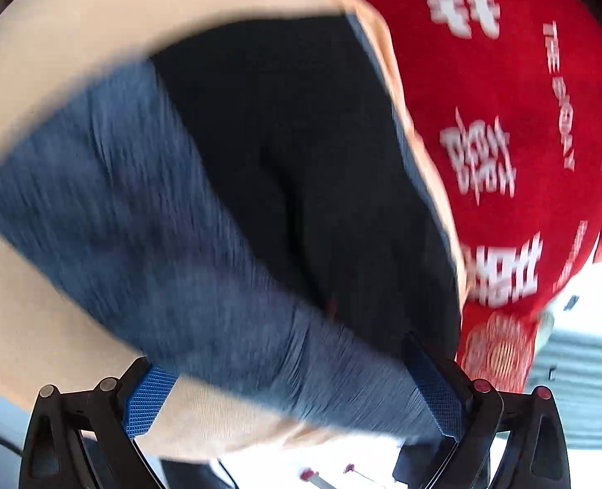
### Find the depth of pixel column 234, row 402. (in cm) Roughly is fine.
12

### From where this photo was taken, how far away is pixel column 161, row 428? (in cm) Roughly is fine.
10

### does the camera sit more than 19 cm from pixel column 474, row 140
Yes or no?
yes

### What depth does the camera see pixel column 474, row 79 at? (in cm) Roughly is fine.
26

### how far apart pixel column 474, row 79 and pixel column 161, row 428
(in cm) Roughly is fine.
53

### Which object lies further away from the lens, pixel column 391, row 95 or pixel column 474, row 388?
pixel column 391, row 95

### If I'm looking through this camera, how far away is pixel column 195, row 411? (in cm) Roughly is fine.
10

### How distant is pixel column 195, row 411 from pixel column 474, row 140? (in cm) Roughly is fine.
51

